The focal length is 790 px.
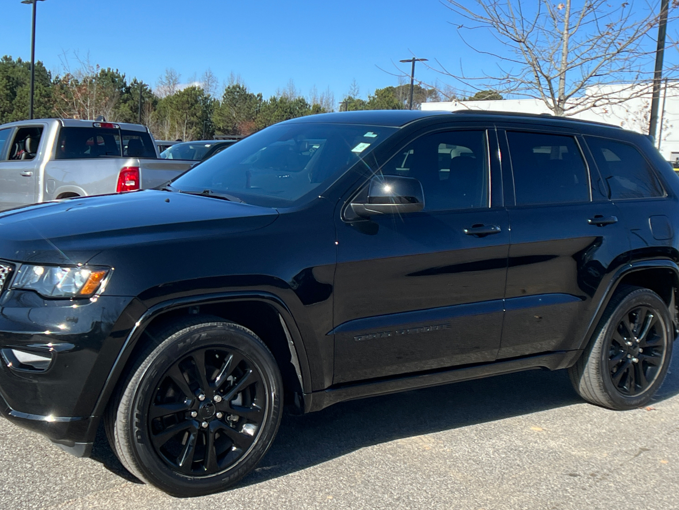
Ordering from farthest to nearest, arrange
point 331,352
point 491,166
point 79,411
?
point 491,166
point 331,352
point 79,411

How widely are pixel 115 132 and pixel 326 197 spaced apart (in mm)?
7435

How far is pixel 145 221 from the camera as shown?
3604 millimetres

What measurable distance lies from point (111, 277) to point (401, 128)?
6.05 ft

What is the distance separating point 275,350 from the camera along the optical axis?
391cm

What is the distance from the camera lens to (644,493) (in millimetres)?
3934

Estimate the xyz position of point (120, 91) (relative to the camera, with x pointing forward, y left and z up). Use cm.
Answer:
(6200, 1714, 1278)

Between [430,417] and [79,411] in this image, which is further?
[430,417]

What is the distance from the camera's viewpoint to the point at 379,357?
160 inches

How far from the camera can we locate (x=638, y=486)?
158 inches

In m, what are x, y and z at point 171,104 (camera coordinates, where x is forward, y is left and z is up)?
(59.07, 12.53, 11.17)

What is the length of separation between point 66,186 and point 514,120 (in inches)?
258

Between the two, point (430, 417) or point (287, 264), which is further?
point (430, 417)

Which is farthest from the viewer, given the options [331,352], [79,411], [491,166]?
[491,166]

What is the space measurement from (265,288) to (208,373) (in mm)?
473

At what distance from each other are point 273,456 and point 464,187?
182cm

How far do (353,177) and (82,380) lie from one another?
1676 mm

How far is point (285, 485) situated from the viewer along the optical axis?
3.79 metres

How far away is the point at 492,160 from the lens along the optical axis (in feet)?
15.3

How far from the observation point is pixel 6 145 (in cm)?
1067

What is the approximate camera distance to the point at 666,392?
19.1 ft

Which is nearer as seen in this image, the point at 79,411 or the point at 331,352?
the point at 79,411

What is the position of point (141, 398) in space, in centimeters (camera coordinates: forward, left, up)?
(337, 85, -62)
